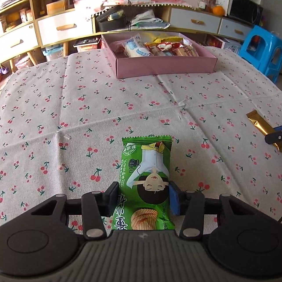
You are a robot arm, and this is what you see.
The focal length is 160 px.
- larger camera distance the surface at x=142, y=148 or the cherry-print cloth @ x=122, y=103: The cherry-print cloth @ x=122, y=103.
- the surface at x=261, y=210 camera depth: 16 centimetres.
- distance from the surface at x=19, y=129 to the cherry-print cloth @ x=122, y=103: 19 centimetres.
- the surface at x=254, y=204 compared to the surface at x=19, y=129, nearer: The surface at x=254, y=204.
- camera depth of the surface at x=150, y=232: 6 centimetres.
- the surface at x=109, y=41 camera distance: 39 centimetres.
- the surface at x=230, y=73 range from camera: 38 centimetres.
